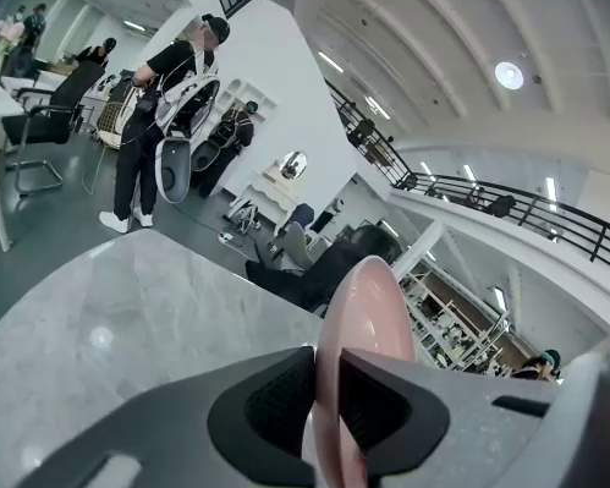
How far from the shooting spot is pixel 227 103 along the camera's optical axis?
2606 mm

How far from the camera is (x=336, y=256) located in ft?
2.60

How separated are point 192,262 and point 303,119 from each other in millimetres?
3397

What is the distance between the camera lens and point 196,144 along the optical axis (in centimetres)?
270.3

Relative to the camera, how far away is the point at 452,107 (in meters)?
3.79

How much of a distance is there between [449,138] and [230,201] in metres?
6.18

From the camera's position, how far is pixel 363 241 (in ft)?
2.71

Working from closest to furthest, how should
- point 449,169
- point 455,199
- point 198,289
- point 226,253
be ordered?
point 198,289
point 226,253
point 455,199
point 449,169

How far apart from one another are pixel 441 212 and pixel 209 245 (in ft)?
13.87

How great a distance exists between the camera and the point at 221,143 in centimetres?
265.4

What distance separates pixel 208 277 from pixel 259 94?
11.280 feet

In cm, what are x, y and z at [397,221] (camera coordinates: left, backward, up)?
(-283.6, -523.8, 71.5)

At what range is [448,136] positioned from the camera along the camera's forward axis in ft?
13.98

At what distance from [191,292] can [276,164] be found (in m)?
3.23

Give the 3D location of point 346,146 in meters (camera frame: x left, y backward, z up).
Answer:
(-0.777, -3.349, 1.927)

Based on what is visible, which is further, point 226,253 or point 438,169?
point 438,169

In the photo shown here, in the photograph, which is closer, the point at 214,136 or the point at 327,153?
the point at 214,136

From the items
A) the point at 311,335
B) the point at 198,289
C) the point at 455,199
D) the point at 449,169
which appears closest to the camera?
the point at 198,289

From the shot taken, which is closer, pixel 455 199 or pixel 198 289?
pixel 198 289

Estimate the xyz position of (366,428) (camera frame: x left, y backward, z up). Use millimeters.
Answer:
(-27, -60, -87)

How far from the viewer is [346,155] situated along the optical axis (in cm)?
342.3

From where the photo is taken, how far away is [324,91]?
111.91 inches

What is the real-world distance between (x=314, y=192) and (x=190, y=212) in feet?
7.33
